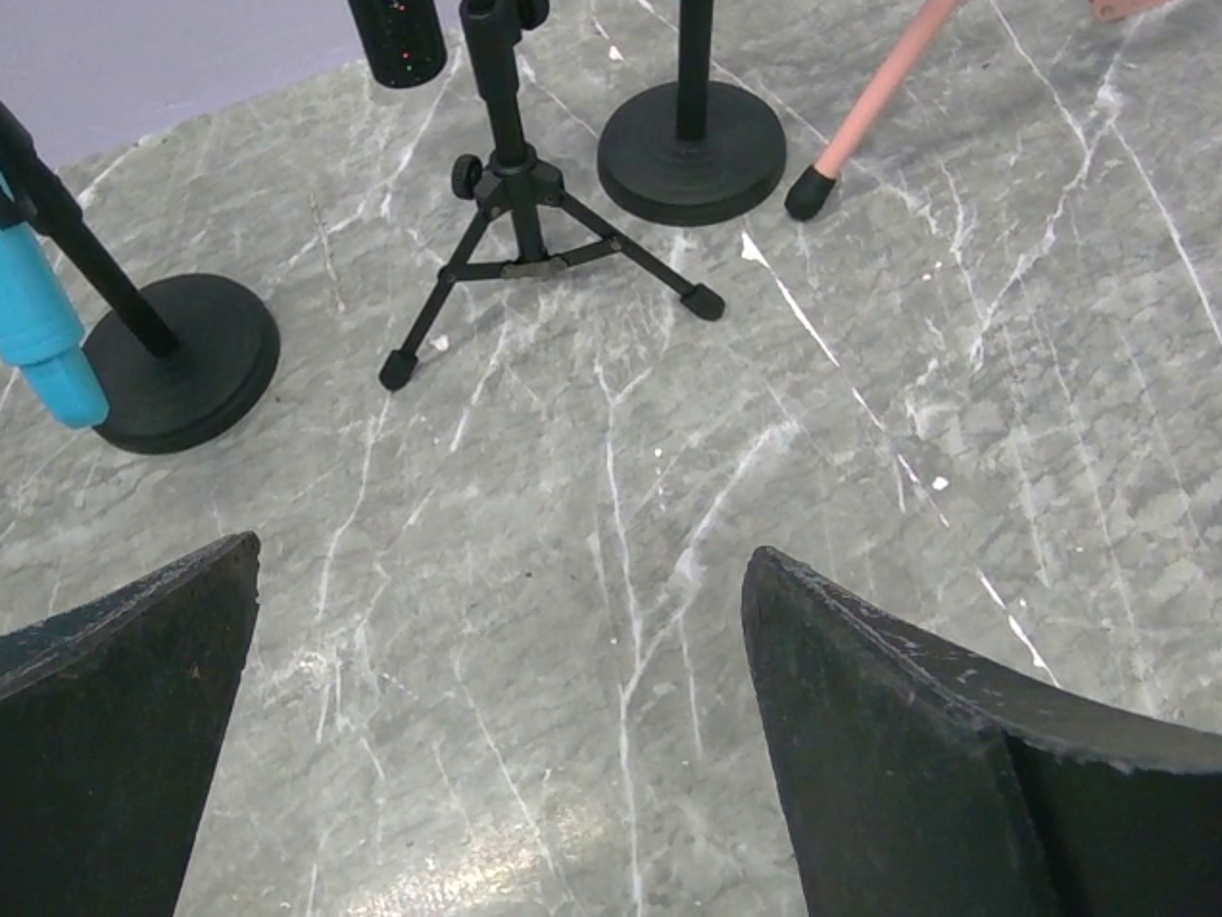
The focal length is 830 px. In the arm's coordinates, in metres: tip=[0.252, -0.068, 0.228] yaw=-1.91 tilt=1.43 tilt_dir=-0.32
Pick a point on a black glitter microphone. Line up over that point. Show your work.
Black glitter microphone: at (400, 31)
Going straight down, the gripper lands at: (589, 783)
Gap right in the picture ≈ -0.068 m
Gap up in the picture ≈ 0.305 m
Picture right, in the arm's axes = (cos(yaw), sin(yaw)) = (cos(-1.91), sin(-1.91)) = (-0.333, -0.943)
Picture up, in the arm's axes = (-sin(yaw), cos(yaw)) = (0.943, -0.333)
Move = gap right × picture right + gap up × picture up = -0.068 × (-0.333, -0.943) + 0.305 × (0.943, -0.333) = (0.310, -0.037) m
Target = tip + move = (0.252, -0.068) + (0.310, -0.037) = (0.562, -0.105) m
Length of the move = √(0.310² + (-0.037)²) = 0.312 m
Lined up to begin with (within 0.02 m)? 0.312 ≥ 0.02, so no
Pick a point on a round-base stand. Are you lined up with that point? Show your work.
Round-base stand: at (179, 396)
Going straight down, the gripper lands at: (589, 783)
Gap right in the picture ≈ -0.211 m
Gap up in the picture ≈ 0.194 m
Picture right, in the arm's axes = (cos(yaw), sin(yaw)) = (cos(-1.91), sin(-1.91)) = (-0.333, -0.943)
Picture up, in the arm's axes = (-sin(yaw), cos(yaw)) = (0.943, -0.333)
Move = gap right × picture right + gap up × picture up = -0.211 × (-0.333, -0.943) + 0.194 × (0.943, -0.333) = (0.253, 0.134) m
Target = tip + move = (0.252, -0.068) + (0.253, 0.134) = (0.505, 0.066) m
Length of the move = √(0.253² + 0.134²) = 0.286 m
Lined up (within 0.02 m)? 0.286 ≥ 0.02, so no
